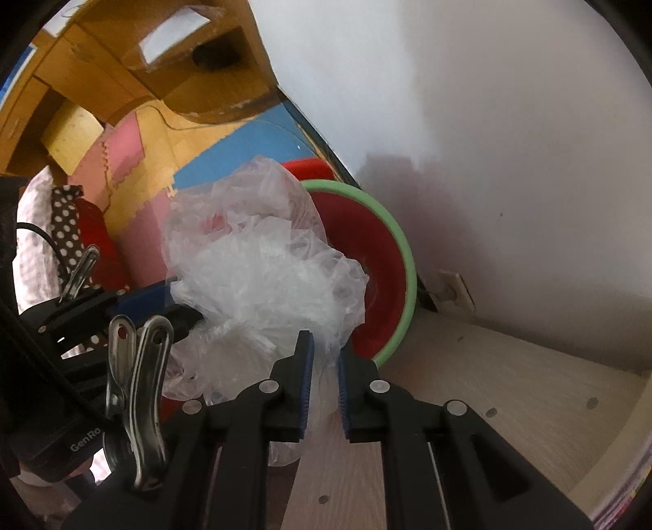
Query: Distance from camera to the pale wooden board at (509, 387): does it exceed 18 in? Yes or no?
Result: No.
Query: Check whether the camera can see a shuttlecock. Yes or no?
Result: No.
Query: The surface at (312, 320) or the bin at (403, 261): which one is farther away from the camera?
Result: The bin at (403, 261).
